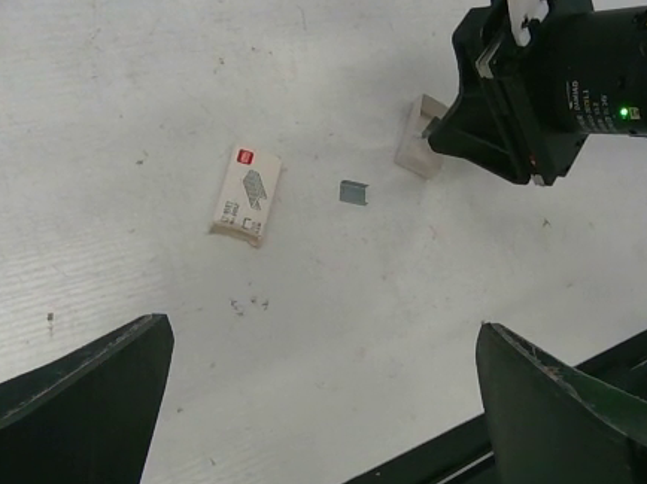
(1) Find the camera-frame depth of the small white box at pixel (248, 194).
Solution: About 33.8cm.
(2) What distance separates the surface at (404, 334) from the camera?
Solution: About 37.5cm.
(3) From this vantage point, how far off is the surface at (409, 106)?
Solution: About 41.6cm.
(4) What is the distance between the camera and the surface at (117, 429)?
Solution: About 11.5cm.
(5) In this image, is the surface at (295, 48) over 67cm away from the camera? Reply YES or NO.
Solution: NO.
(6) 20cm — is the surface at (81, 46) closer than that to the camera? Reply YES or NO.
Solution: NO.
